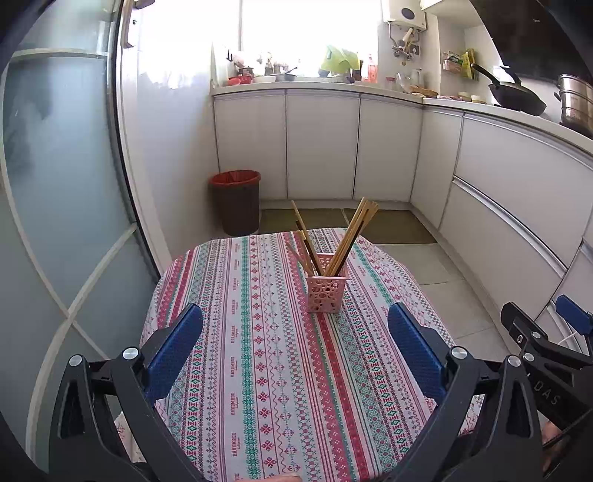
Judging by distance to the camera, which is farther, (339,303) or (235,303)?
(235,303)

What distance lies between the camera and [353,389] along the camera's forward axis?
0.307 meters

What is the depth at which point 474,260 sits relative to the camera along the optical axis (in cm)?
77.2

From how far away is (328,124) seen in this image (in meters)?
1.117

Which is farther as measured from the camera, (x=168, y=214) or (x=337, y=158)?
(x=337, y=158)

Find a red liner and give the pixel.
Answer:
(236, 177)

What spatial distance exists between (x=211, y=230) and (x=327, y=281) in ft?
2.986

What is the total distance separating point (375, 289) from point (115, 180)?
0.604m

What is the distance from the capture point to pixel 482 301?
71.7 centimetres

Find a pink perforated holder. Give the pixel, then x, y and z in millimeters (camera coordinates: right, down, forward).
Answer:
(326, 288), at (55, 84, 414)

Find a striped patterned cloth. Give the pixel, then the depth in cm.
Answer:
[259,334], 40.6 cm

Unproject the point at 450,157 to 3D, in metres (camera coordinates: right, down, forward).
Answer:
(0.757, -0.420, 0.878)

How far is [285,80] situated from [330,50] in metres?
0.370

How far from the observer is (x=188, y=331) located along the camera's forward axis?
0.091 meters

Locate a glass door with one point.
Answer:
(56, 185)

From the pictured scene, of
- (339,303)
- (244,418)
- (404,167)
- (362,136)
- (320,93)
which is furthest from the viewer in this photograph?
(404,167)

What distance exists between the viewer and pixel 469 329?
638mm

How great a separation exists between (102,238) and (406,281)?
0.663 metres

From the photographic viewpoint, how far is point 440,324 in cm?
39.9

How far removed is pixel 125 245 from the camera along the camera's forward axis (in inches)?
14.47

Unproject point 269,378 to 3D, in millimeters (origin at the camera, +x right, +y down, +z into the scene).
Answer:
(-45, 225, 329)
